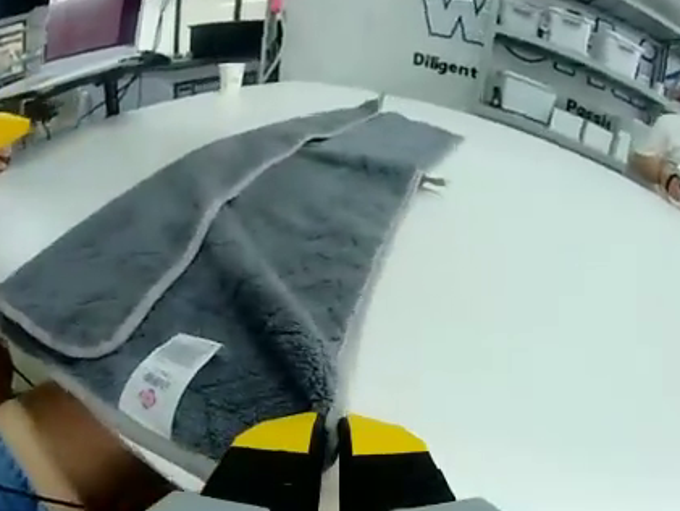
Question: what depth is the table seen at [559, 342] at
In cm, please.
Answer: about 19.3 cm

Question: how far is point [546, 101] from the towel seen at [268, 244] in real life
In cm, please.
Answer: about 241.5 cm

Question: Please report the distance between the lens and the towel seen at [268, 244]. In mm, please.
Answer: about 234 mm

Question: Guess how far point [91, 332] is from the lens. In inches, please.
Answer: about 5.6 in

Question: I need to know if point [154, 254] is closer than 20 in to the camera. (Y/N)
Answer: Y

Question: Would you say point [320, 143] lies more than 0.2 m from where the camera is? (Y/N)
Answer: Y

